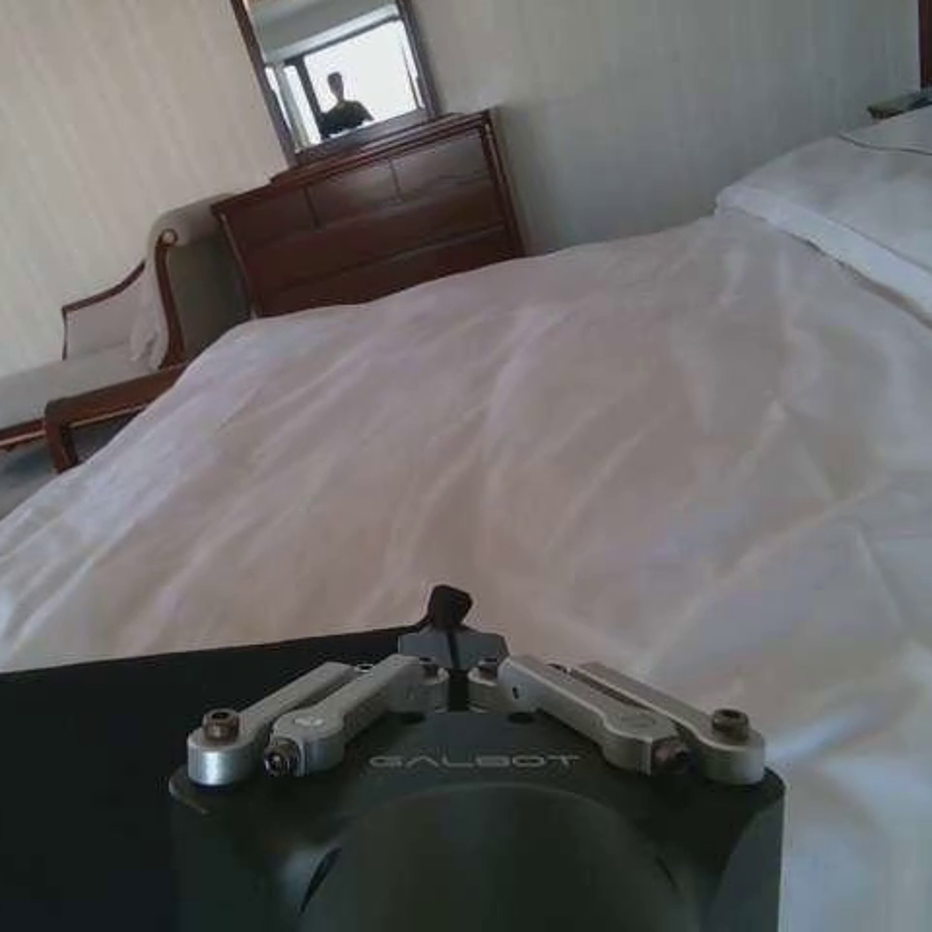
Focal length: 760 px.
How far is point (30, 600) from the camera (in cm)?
71.8
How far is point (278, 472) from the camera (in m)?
0.82
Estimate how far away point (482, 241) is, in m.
2.90
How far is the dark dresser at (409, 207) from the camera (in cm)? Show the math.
True size: about 110.7 cm
Edge pixels: (237, 258), (505, 180)
Size in the image = sqrt((505 - 237)^2 + (258 - 180)^2) = 279 px
Depth = focal length * true size / size in the image = 760 * 110.7 / 279 = 301.5 cm
